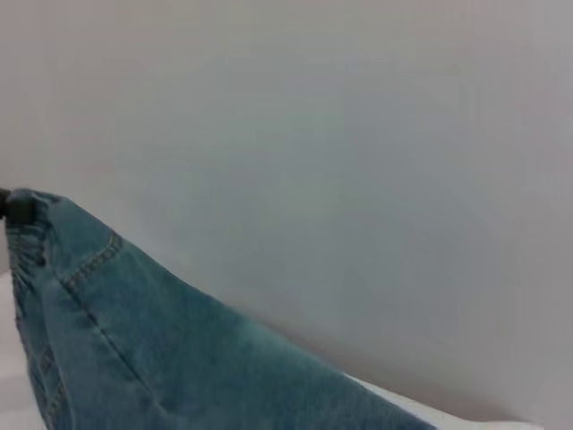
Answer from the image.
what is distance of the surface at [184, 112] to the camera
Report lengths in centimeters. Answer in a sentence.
The camera is separated from the surface at [184, 112] by 54.3 centimeters.
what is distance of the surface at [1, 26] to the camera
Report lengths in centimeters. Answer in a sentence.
The camera is separated from the surface at [1, 26] by 64.6 centimeters.
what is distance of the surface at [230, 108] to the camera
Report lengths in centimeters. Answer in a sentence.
The camera is separated from the surface at [230, 108] by 50.8 centimeters.
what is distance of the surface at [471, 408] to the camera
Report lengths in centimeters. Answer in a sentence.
The camera is separated from the surface at [471, 408] by 50.2 centimeters.
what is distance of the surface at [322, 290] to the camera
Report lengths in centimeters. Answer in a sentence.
The camera is separated from the surface at [322, 290] by 54.4 centimeters.
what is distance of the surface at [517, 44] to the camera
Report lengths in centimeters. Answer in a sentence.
The camera is separated from the surface at [517, 44] by 35.5 centimeters.
